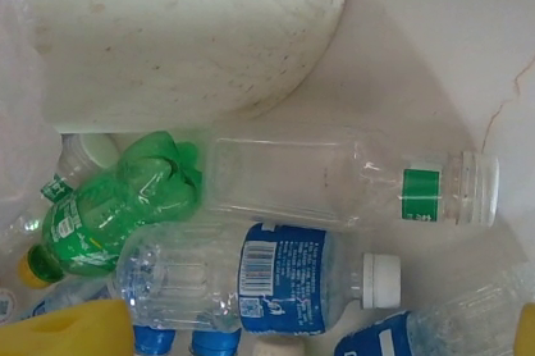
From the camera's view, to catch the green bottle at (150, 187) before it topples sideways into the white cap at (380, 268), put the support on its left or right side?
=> right
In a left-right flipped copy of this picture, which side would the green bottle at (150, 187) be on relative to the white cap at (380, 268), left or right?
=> right
